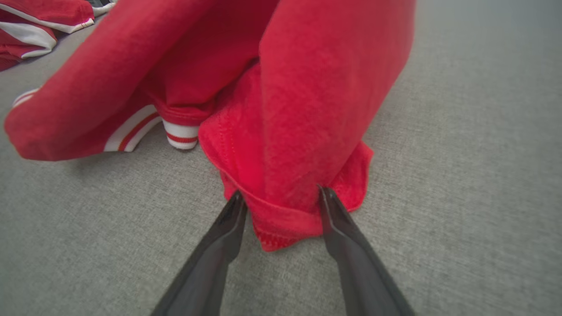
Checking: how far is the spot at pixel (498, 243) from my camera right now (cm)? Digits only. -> 8.8
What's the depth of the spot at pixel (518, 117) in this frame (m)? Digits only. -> 0.123
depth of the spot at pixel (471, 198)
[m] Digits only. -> 0.100
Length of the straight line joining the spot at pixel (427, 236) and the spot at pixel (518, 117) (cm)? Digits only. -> 10.4
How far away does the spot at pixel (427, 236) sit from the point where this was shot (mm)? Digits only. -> 95
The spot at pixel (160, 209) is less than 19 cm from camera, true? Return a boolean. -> True
